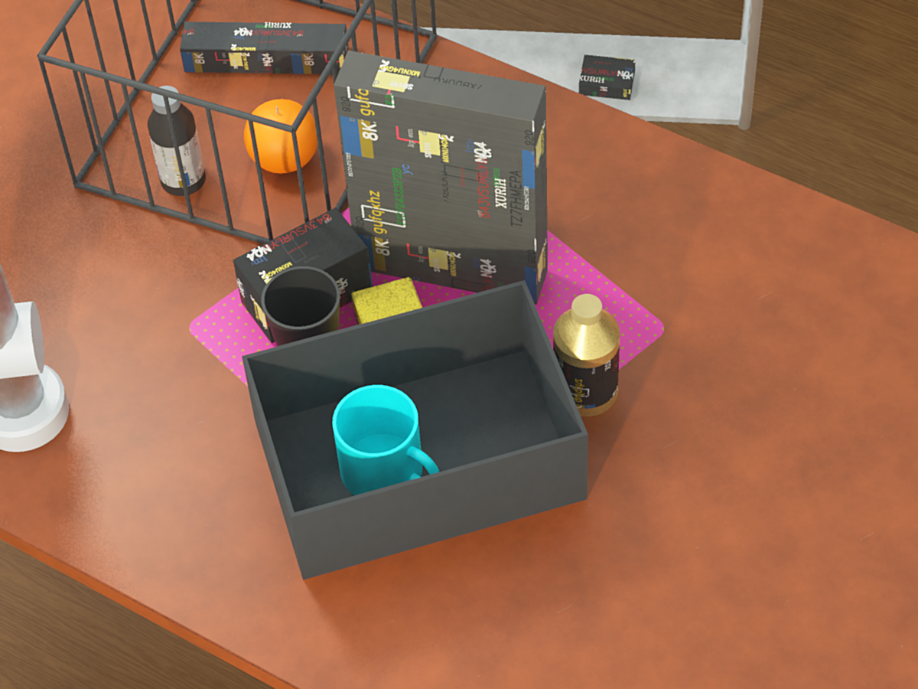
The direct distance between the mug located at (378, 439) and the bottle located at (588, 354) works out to 0.8 ft.
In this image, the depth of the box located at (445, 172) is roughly 7.4 ft.
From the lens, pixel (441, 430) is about 7.5 ft away.
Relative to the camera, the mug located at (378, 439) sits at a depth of 7.5 ft.
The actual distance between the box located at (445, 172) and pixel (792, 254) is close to 1.4 ft.
